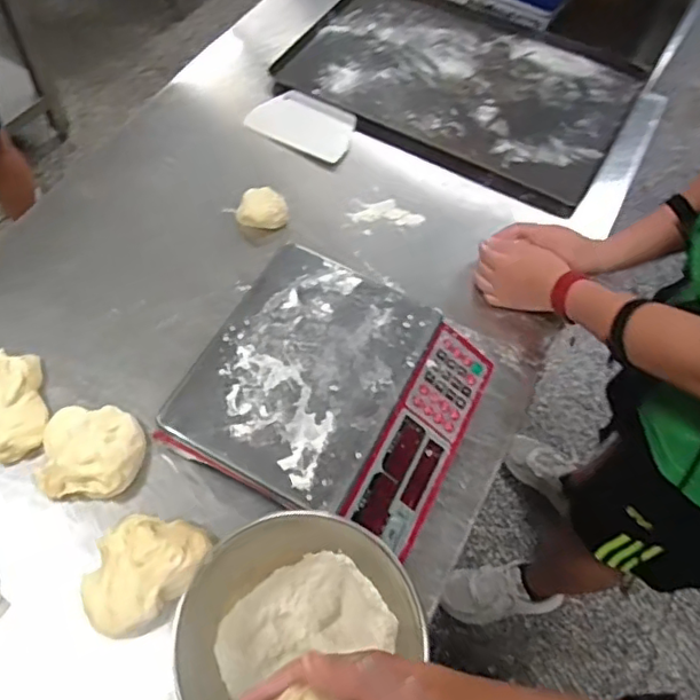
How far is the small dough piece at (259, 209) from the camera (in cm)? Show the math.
Edges: (234, 212), (289, 212)
True span ≈ 8.4 cm
Apparent span = 289 - 234 = 55 px
Focal length ≈ 650 px
Distance from the camera = focal length * true span / apparent span = 650 * 8.4 / 55 = 99.3 cm
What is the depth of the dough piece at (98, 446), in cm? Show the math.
Edges: (42, 452), (147, 452)
True span ≈ 12.7 cm
Apparent span = 147 - 42 = 105 px
Distance from the camera = focal length * true span / apparent span = 650 * 12.7 / 105 = 78.6 cm
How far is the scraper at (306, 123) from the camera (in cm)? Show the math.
Edges: (253, 108), (348, 150)
True span ≈ 17.8 cm
Apparent span = sqrt((348 - 253)^2 + (150 - 108)^2) = 104 px
Distance from the camera = focal length * true span / apparent span = 650 * 17.8 / 104 = 111.2 cm
